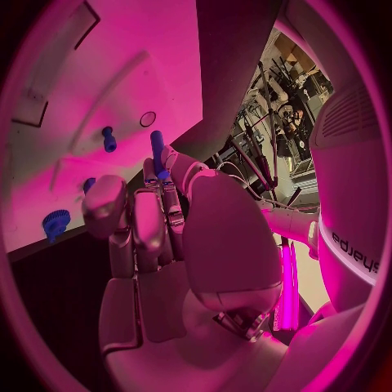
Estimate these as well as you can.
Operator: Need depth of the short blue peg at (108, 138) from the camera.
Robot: Its depth is about 8.5 centimetres.
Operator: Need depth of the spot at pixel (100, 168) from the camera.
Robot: Its depth is about 12.6 centimetres.
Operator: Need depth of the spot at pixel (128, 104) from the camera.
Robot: Its depth is about 8.4 centimetres.
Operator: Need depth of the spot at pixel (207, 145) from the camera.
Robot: Its depth is about 39.9 centimetres.
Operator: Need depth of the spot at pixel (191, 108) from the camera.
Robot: Its depth is about 16.1 centimetres.
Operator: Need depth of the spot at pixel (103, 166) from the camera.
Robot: Its depth is about 12.7 centimetres.
